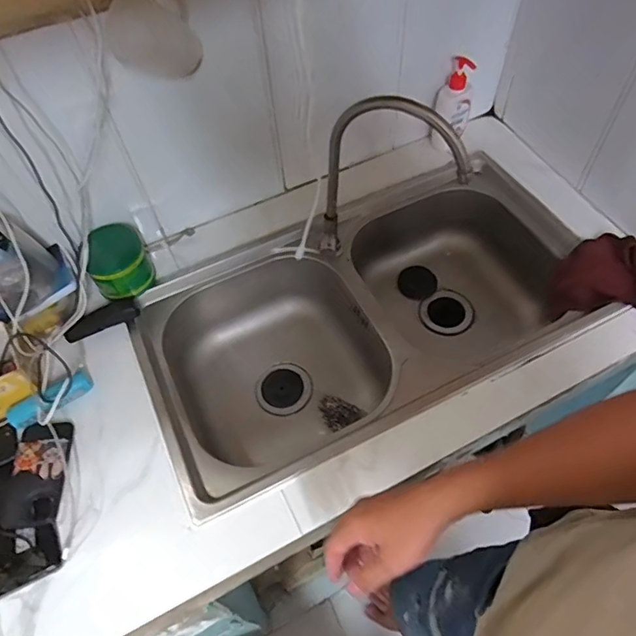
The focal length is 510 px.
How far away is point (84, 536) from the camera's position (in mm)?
669

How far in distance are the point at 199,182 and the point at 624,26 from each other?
2.267ft

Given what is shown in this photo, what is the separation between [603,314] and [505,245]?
242mm

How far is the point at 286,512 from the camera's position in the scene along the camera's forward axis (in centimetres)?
67.2

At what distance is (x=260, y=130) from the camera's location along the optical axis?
2.789 ft

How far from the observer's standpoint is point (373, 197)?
3.117 ft

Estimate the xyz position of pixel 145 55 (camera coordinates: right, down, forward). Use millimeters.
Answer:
(-211, -321, 622)

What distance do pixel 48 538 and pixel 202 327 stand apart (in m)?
0.42

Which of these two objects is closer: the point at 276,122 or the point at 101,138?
the point at 101,138

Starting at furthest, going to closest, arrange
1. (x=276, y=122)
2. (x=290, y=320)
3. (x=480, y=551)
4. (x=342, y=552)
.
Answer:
1. (x=290, y=320)
2. (x=276, y=122)
3. (x=480, y=551)
4. (x=342, y=552)

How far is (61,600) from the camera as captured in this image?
24.96 inches

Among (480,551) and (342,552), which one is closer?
(342,552)

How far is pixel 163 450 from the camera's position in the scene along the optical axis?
71.8 cm

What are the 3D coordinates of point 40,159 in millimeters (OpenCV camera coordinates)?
(-386, -220, 707)

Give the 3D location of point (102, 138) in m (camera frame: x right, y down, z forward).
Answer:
(-0.311, -0.259, 0.733)

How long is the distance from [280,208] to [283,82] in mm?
239

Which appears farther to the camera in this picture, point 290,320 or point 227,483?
point 290,320

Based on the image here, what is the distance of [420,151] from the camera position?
970 mm

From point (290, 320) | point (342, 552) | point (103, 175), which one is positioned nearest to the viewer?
point (342, 552)

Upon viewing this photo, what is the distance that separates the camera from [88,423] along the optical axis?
74.0 centimetres

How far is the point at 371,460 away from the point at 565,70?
74.0 centimetres

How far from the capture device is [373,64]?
0.81 m

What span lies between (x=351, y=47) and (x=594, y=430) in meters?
0.64
